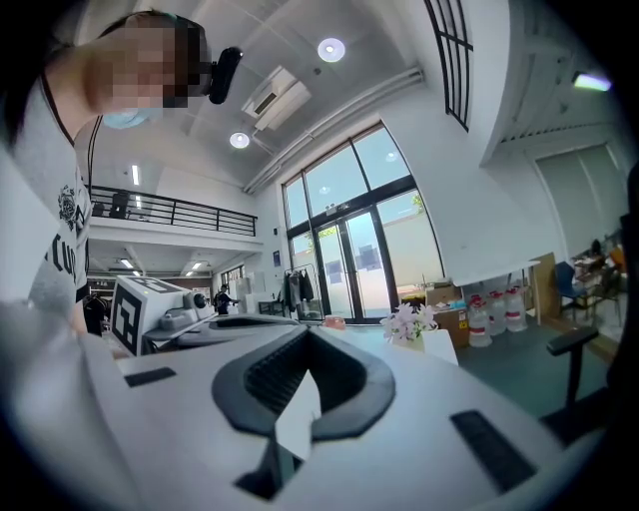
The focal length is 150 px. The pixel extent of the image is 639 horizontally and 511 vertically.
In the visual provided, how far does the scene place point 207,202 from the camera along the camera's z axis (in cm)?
336.0

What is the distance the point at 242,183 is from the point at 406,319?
5086mm

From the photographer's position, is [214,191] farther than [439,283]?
Yes

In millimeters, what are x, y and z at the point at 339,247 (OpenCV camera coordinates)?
(616, -165, 3244)

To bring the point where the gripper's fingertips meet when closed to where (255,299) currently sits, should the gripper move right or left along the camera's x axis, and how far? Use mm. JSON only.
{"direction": "left", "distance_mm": 1404}

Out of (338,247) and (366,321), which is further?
(338,247)

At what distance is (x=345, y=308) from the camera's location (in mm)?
3088

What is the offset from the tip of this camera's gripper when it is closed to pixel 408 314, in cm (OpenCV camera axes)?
(33.3, 15.0, 33.0)

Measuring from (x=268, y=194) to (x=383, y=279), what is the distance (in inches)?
149.33

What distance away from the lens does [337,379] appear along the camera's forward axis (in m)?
0.07

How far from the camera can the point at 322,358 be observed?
0.08 m

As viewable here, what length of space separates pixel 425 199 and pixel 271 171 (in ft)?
12.29

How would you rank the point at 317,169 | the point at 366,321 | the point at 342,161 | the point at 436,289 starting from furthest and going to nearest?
the point at 317,169
the point at 342,161
the point at 366,321
the point at 436,289

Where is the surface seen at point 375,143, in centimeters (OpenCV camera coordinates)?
(142.7, -247.5, 275.8)

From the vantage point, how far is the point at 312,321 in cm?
346.1

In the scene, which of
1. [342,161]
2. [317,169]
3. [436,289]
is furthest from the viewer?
[317,169]

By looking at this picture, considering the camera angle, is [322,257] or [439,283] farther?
[322,257]

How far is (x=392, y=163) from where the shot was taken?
255.1 centimetres

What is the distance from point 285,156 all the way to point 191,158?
2.49 meters

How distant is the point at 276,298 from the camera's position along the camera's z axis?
3665 mm

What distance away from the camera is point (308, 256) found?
3677mm

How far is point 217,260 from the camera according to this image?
4325 millimetres

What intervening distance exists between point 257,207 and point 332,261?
9.694 feet

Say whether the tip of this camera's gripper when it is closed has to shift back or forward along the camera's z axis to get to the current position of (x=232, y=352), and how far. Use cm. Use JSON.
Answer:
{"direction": "back", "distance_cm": 4.1}

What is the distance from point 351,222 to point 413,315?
287.0 cm

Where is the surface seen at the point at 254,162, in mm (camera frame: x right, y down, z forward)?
(-1680, -2711, 3871)

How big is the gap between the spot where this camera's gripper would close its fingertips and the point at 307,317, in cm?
381.1
